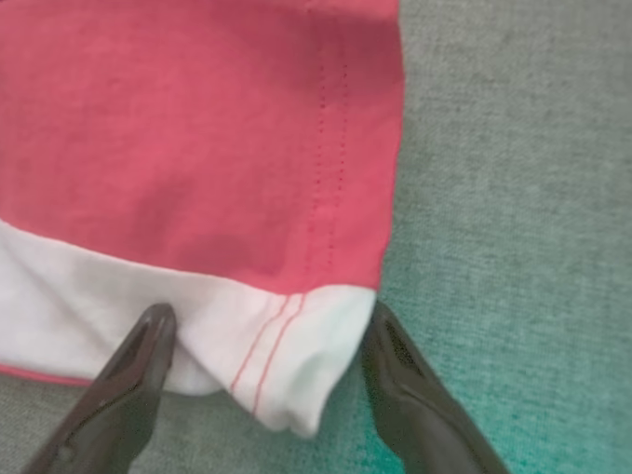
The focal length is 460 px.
Operator: Say the depth of point [46, 354].
Robot: 4.0 inches
Operator: In this picture, how far from the camera is the shorts seen at [80, 120]?
Robot: 4.2 inches
Operator: Does point [511, 228] sit beyond the 3 inches mark from the camera?
Robot: yes
Operator: Answer this for the image: point [473, 394] closer to the camera than point [432, 426]?
Robot: no
